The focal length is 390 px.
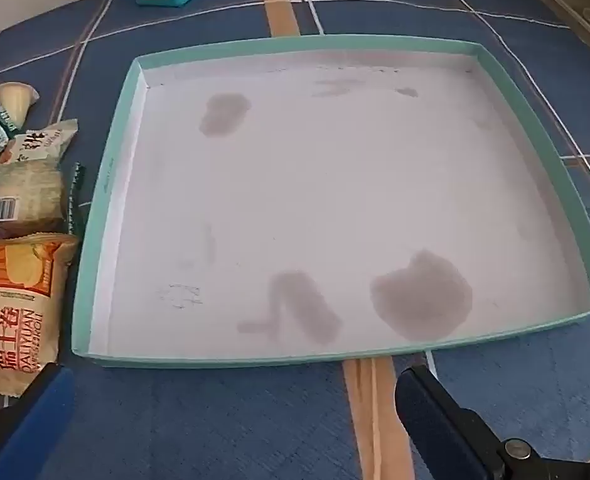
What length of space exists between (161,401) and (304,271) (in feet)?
0.33

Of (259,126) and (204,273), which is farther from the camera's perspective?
(259,126)

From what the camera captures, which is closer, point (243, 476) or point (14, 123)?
point (243, 476)

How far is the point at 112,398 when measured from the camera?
0.563 feet

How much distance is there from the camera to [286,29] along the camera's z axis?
324mm

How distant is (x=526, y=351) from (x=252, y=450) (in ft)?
0.52

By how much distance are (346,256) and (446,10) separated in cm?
34.4

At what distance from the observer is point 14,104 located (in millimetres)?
261

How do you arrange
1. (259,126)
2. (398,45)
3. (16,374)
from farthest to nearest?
1. (398,45)
2. (259,126)
3. (16,374)

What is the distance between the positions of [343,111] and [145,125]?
0.15 meters

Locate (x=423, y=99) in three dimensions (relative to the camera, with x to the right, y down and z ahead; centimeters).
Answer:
(10.4, -10.8, 27.7)

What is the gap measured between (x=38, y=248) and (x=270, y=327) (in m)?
0.14

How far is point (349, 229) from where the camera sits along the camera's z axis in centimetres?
22.0

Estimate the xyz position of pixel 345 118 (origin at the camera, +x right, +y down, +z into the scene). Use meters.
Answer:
(0.038, -0.086, 0.264)

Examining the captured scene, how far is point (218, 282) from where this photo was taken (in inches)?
8.02

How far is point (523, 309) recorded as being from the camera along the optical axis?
197 mm

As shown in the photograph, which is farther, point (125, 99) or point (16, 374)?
point (125, 99)

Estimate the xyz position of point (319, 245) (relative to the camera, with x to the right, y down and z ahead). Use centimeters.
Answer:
(1.4, 0.3, 21.5)

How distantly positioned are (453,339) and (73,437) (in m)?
0.20

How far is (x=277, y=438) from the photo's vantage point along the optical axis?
6.53 inches

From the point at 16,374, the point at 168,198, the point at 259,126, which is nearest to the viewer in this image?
the point at 16,374

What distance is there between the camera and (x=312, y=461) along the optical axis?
0.16 m

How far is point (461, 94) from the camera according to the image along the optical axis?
283mm
